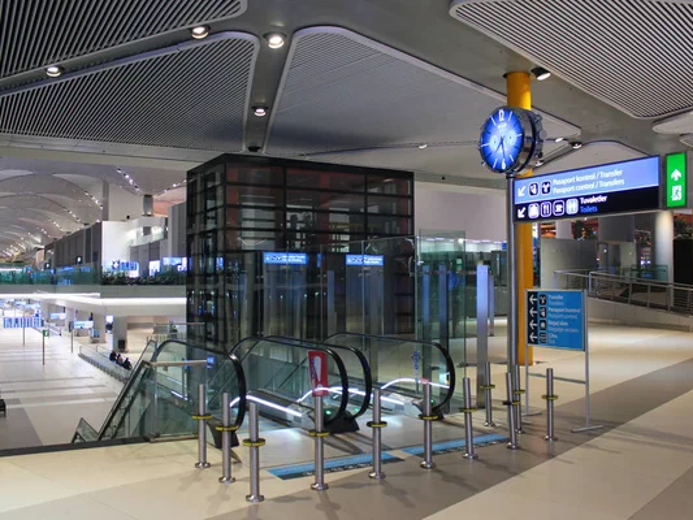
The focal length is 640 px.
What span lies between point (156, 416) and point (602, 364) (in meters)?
8.40

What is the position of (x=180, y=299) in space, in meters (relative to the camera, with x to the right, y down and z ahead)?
(-6.56, 1.56, 25.24)

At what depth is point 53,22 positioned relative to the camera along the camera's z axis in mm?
6682

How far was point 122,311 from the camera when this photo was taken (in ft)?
81.1

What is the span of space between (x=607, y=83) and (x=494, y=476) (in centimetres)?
676

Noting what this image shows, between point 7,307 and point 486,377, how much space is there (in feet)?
149

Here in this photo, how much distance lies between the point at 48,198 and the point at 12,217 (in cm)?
1385

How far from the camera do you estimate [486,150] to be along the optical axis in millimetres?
7454

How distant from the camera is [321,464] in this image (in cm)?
479

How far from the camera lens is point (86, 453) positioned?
222 inches

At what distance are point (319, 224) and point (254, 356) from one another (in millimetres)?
5848

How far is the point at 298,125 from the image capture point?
12.0 metres

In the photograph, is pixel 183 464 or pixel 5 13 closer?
pixel 183 464

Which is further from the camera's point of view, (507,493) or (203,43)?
(203,43)

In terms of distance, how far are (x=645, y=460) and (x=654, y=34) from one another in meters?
4.95

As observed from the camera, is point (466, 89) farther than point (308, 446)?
Yes

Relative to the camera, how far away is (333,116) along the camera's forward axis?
448 inches

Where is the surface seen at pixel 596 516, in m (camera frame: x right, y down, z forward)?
(1.58, 1.62, 4.10)

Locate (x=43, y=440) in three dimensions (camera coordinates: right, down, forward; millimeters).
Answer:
(-7219, 4291, 15185)

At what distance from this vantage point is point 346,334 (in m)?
8.86

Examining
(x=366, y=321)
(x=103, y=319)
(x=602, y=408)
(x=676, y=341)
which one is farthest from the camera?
(x=103, y=319)

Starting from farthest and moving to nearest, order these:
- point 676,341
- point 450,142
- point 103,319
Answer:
point 103,319 > point 676,341 > point 450,142

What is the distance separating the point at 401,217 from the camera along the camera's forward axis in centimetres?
1528
